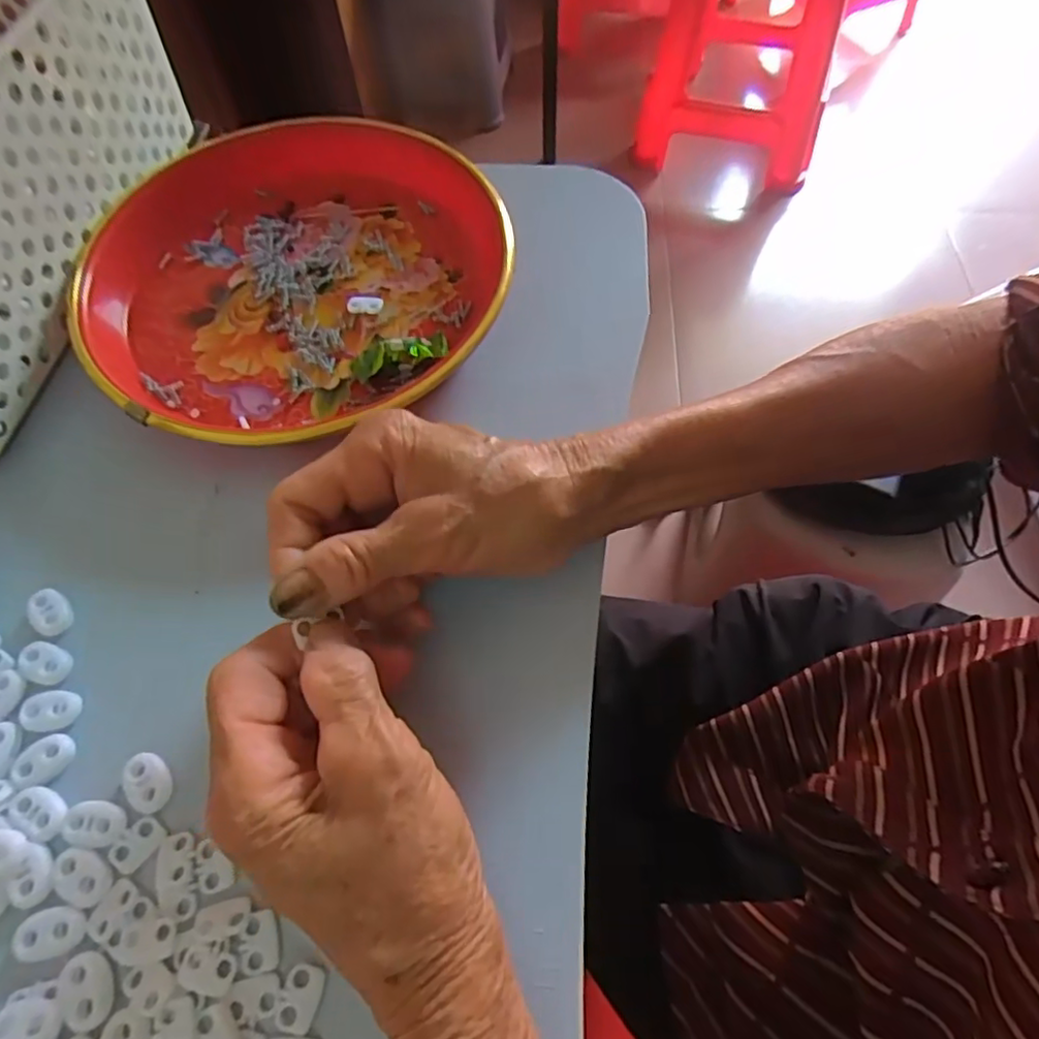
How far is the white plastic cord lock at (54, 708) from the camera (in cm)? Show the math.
Opposite edges: (18, 714), (82, 707)
Actual size ~ 2.5 cm
Size in pixels = sqrt((82 - 18)**2 + (714 - 707)**2) = 64 px
Focal length ~ 640 px
Distance = focal length * actual size / size in pixels = 640 * 2.5 / 64 = 25.0 cm
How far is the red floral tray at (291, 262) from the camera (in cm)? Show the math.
Opposite edges: (71, 278), (513, 276)
Actual size ~ 23.2 cm
Size in pixels = sqrt((513 - 71)**2 + (278 - 276)**2) = 442 px
Distance = focal length * actual size / size in pixels = 640 * 23.2 / 442 = 33.6 cm
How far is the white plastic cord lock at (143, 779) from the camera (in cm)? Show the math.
Opposite edges: (147, 752), (147, 815)
Actual size ~ 2.3 cm
Size in pixels = 815 - 752 = 63 px
Distance = focal length * actual size / size in pixels = 640 * 2.3 / 63 = 23.4 cm
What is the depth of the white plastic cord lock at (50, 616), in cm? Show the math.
Opposite edges: (50, 588), (50, 638)
Actual size ~ 2.1 cm
Size in pixels = 638 - 588 = 50 px
Distance = focal length * actual size / size in pixels = 640 * 2.1 / 50 = 26.9 cm
